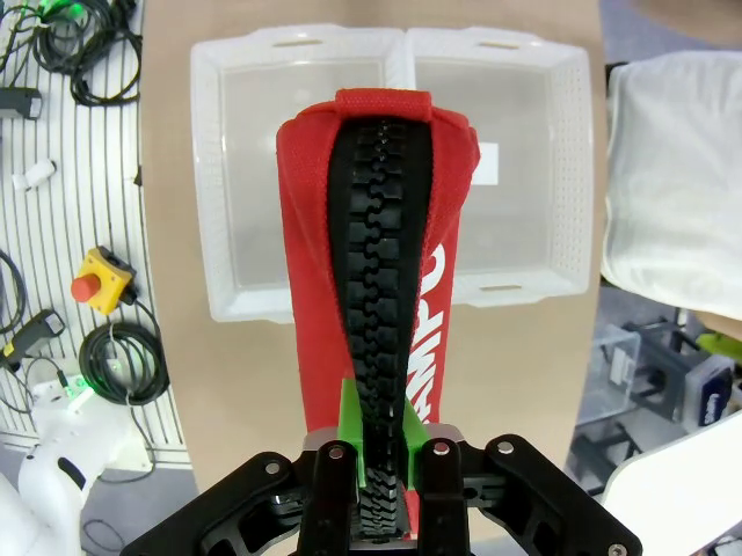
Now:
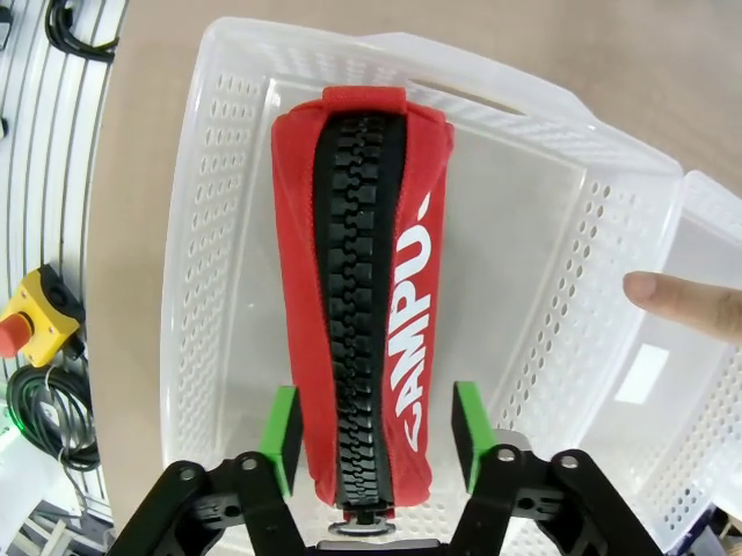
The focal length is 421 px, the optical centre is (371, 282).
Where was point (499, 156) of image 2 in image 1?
[333, 71]
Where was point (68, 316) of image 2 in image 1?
[124, 270]
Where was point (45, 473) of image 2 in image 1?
[118, 424]
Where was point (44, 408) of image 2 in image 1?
[110, 364]
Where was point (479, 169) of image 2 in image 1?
[325, 79]
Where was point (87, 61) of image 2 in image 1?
[106, 109]
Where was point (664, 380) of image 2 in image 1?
[505, 165]
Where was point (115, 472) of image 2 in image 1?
[172, 343]
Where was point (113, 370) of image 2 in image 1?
[165, 254]
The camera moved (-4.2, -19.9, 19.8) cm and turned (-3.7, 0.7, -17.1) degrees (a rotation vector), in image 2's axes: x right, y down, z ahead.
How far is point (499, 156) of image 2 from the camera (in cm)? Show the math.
Same point in image 1: (333, 71)
Lens distortion: too large to triangulate
Estimated depth ≈ 21.8 cm
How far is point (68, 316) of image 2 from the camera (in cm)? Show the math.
Same point in image 1: (124, 270)
Lens distortion: too large to triangulate
Estimated depth ≈ 35.7 cm
